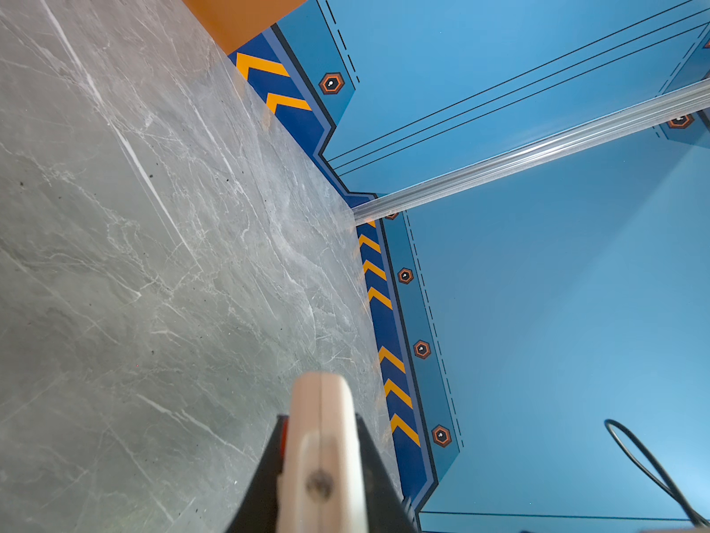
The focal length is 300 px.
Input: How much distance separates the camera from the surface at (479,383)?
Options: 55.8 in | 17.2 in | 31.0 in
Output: 31.0 in
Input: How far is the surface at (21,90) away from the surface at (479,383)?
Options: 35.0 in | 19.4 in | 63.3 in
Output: 35.0 in
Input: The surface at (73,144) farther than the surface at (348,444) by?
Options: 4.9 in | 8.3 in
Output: 4.9 in
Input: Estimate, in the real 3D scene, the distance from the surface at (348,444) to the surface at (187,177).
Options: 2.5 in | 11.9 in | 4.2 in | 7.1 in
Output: 11.9 in
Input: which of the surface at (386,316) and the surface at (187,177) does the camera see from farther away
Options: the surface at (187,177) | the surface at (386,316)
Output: the surface at (386,316)
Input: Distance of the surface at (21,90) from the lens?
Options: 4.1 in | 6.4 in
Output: 6.4 in
